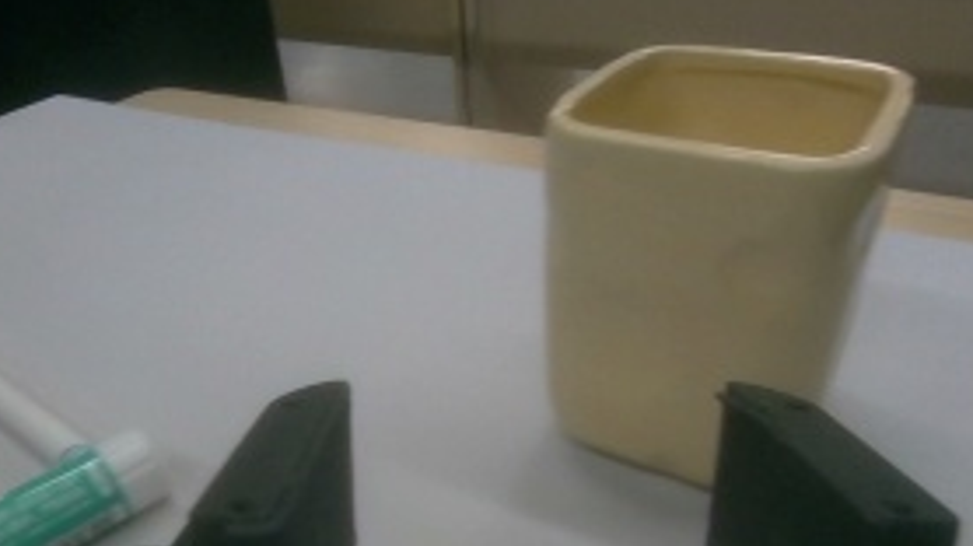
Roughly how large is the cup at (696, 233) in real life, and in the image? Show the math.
Actual span ≈ 13.3 cm
Endpoints: (634, 463), (746, 51)
Span in the image = √((746 − 634)² + (463 − 51)²) = 427 px
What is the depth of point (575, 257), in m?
0.21
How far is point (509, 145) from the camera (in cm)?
53.2
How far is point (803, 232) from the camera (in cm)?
17.5
